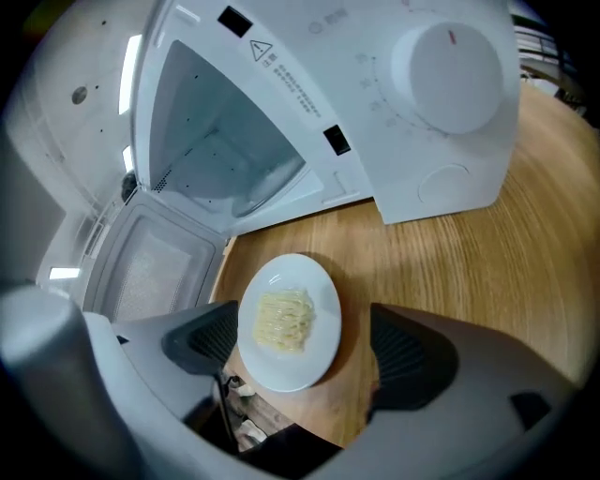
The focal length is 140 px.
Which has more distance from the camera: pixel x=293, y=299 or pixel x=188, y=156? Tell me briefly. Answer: Pixel x=188, y=156, I'd say.
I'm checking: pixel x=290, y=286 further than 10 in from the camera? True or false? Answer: false
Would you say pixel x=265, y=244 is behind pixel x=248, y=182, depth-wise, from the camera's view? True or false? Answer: false
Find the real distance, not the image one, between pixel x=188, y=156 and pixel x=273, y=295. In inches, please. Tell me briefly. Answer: I get 13.8 in.
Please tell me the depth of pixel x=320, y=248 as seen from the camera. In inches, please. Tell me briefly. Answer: Close to 6.8 in.
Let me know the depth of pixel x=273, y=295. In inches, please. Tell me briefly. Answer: It's 6.9 in away.
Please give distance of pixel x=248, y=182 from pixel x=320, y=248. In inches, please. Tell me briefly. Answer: Roughly 11.3 in in a straight line.
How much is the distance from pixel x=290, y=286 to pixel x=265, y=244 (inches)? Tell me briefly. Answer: approx 4.1 in
